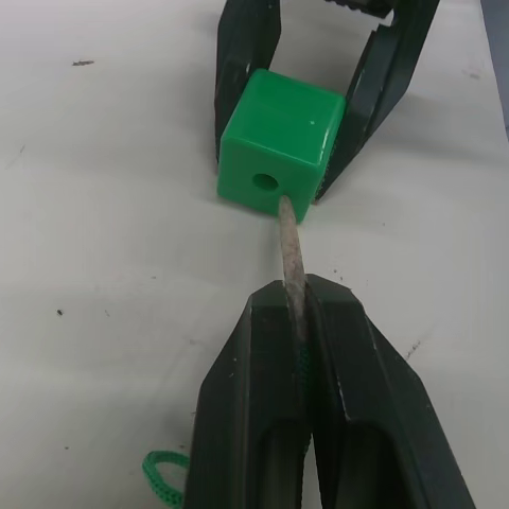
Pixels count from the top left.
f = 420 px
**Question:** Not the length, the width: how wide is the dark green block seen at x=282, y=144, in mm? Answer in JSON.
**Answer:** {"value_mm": 29}

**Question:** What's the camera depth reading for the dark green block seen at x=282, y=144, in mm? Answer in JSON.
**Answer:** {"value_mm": 113}

